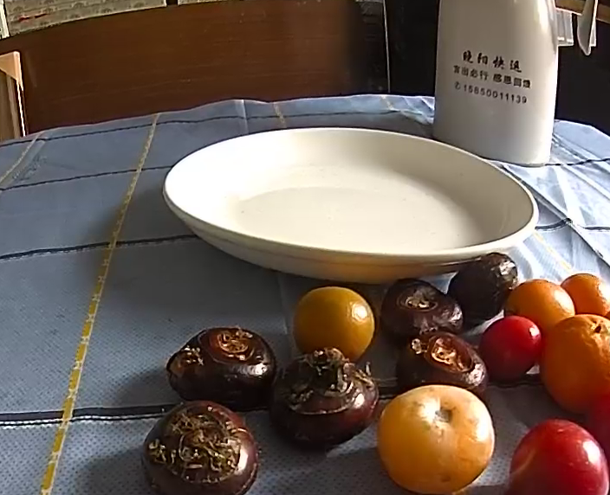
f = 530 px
Question: Which lies at a shorter distance from the camera: the yellow-orange fruit at pixel (435, 438) or the empty white plate at pixel (348, 208)?
Answer: The nearer one is the yellow-orange fruit.

Question: Pick the nearer of the white thermos jug at pixel (496, 35) and point (230, 299).
Answer: Closer: point (230, 299)

Question: Estimate depth: point (371, 152). (Unit: millimeters)
Answer: 475 mm, roughly.

Question: Let me know the depth of point (267, 88). (Unit: millimeters)
Answer: 1272 mm.

